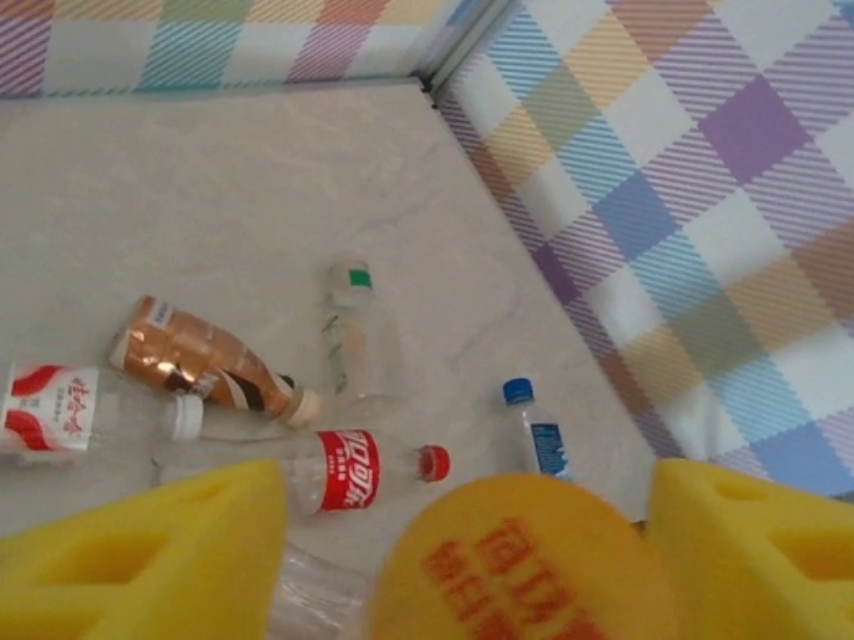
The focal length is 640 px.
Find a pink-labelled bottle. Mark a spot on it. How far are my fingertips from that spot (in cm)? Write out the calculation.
Where the fingertips would meet: at (466, 492), depth ≈ 9.3 cm
Pink-labelled bottle: at (337, 469), depth ≈ 48.2 cm
Ahead = object depth − fingertip depth = 48.2 − 9.3 = 38.9 cm
Right of the fingertips ≈ -9.4 cm
Down from the fingertips ≈ 13.0 cm
Total distance = √(ahead² + right² + down²) = √(38.9² + (-9.4)² + 13.0²) = 42.1 cm
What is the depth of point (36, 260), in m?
0.49
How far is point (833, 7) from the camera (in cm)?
61.9
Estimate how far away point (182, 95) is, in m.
0.67
